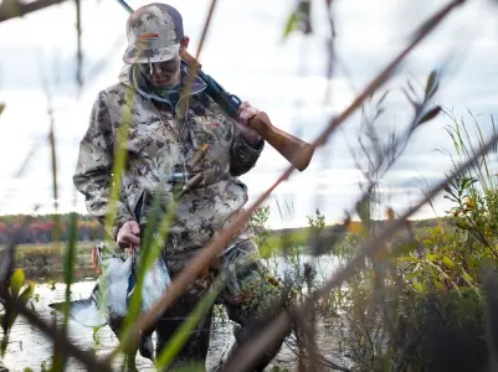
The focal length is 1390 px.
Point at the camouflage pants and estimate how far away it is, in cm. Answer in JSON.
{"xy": [231, 295], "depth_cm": 459.7}
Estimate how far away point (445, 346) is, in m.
1.840
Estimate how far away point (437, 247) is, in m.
4.773
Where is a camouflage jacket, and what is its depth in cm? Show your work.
Location: (165, 160)
Endpoints: (91, 115), (250, 227)
Size in the image = √((250 − 91)² + (227 − 115)²) = 194 px
Real size ≈ 63.0 cm
Depth = focal length × real size ÷ size in the image = 1390 × 63.0 ÷ 194 = 451.4 cm
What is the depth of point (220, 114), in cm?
456.7
